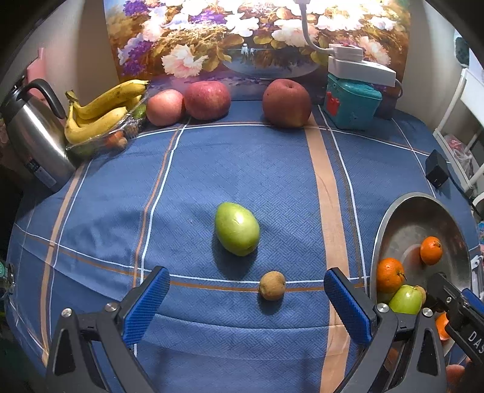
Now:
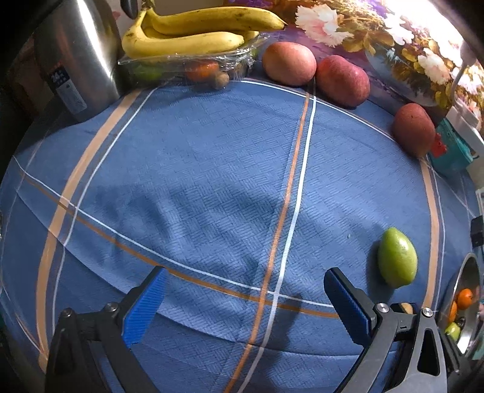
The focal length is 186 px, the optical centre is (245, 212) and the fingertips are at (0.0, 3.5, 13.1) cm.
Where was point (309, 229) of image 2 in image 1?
[160, 224]
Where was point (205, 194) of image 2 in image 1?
[110, 219]
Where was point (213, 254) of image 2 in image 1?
[113, 251]
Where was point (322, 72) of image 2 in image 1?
[185, 103]
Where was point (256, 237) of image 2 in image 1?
[132, 236]
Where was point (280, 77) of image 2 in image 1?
[158, 123]
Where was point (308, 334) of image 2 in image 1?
[166, 298]
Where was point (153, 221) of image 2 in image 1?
[89, 240]
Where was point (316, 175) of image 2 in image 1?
[170, 186]
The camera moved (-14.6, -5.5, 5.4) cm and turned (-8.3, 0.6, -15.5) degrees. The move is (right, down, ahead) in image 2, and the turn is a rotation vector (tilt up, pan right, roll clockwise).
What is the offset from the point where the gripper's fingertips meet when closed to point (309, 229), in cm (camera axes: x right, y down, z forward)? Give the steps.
Same point in image 1: (160, 224)
Lens distortion: too large to triangulate
Depth ≈ 14.0 cm
Right of the camera ≈ 5.1 cm
Down from the camera ≈ 1.3 cm
Offset = (right, down, depth) - fingertips = (5.1, 1.3, 14.0) - (0.0, 3.5, 13.1) = (5.1, -2.2, 0.9) cm
Would the fingertips close on that exact spot? no
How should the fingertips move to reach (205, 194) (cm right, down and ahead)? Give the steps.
Same point in image 1: (110, 219)
Lens distortion: too large to triangulate
Depth ≈ 14.4 cm
Right of the camera = (x - centre x) × depth / focal length = (205 - 245) × 14.4 / 186 = -3.1 cm
Down from the camera = (y - centre y) × depth / focal length = (194 - 212) × 14.4 / 186 = -1.4 cm
Offset = (right, down, depth) - fingertips = (-3.1, -1.4, 14.4) - (0.0, 3.5, 13.1) = (-3.1, -4.9, 1.3) cm
Would the fingertips close on that exact spot? no
